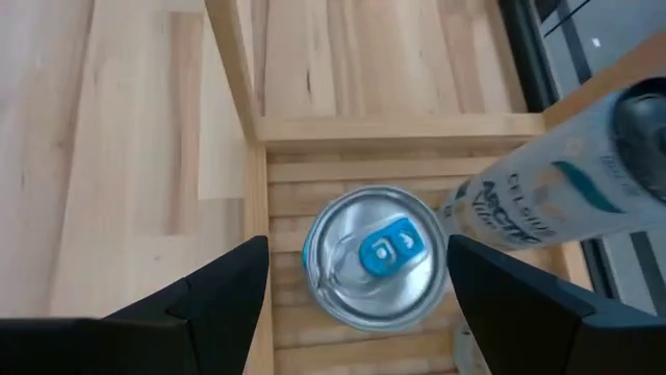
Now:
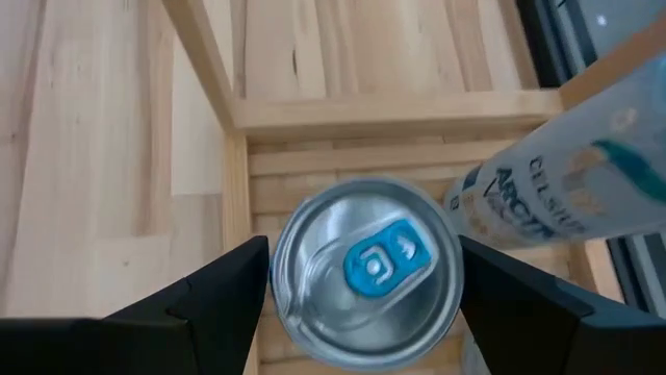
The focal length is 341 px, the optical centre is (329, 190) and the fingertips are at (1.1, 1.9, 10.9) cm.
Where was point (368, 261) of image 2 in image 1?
[378, 249]
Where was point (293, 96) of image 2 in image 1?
[307, 113]
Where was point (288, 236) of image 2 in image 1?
[317, 231]
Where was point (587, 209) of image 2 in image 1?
[550, 215]
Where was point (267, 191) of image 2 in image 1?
[283, 196]
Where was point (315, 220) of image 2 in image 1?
[337, 218]
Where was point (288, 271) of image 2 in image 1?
[317, 256]
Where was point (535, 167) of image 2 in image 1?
[513, 180]
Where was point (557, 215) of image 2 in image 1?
[530, 221]
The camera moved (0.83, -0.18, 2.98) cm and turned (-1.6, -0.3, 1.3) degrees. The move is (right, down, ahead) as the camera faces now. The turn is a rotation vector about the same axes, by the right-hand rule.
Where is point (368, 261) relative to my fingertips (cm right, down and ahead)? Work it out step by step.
Match in image 1: (378, 249)
Lens distortion: small
With the camera's turn undone = (378, 249) rotated by (1.6, 0.3, -1.3) degrees = (381, 238)
Disparity in y = 238 - 261 = -23 px
Pixels from centre = 238 - 190 = 48 px
Depth = (focal length × move down - pixels from centre × move ahead) / disparity = (341 × (-0.18) - 48 × 2.98) / (-23) = (-61.38 - 143.04) / (-23) = -204.42 / (-23) = 8.9 cm
Right of the camera = (x - centre x) × depth / focal length = (368 - 329) × 8.9 / 341 = 1.0 cm
Down from the camera = (y - centre y) × depth / focal length = (261 - 190) × 8.9 / 341 = 1.9 cm
Offset = (right, down, depth) - fingertips = (1.0, 1.9, 8.9) - (1.1, 1.9, 10.9) = (-0.1, 0.0, -2.0) cm
Is that point where the fingertips would close? yes
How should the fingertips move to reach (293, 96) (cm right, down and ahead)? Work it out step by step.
Match in image 1: (307, 113)
Lens distortion: small
With the camera's turn undone = (307, 113) rotated by (1.6, 0.3, -1.3) degrees = (307, 103)
Disparity in x = 307 - 293 = 14 px
Pixels from centre = 307 - 329 = -22 px
Depth = (focal length × move right - pixels from centre × move ahead) / disparity = (341 × 0.83 - (-22) × 2.98) / 14 = (283.03 - (-65.56)) / 14 = 348.59 / 14 = 24.9 cm
Right of the camera = (x - centre x) × depth / focal length = (293 - 329) × 24.9 / 341 = -2.6 cm
Down from the camera = (y - centre y) × depth / focal length = (96 - 190) × 24.9 / 341 = -6.9 cm
Offset = (right, down, depth) - fingertips = (-2.6, -6.9, 24.9) - (1.1, 1.9, 10.9) = (-3.7, -8.8, 14.0) cm
Is that point where the fingertips would close? no
